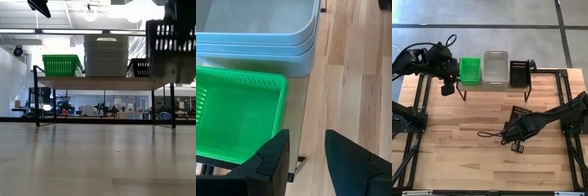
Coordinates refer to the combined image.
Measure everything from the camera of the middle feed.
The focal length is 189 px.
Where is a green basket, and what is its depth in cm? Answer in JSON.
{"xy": [223, 113], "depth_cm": 30.4}
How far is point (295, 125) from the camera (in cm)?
28.7
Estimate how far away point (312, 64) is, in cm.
29.4
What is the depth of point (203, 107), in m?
0.303
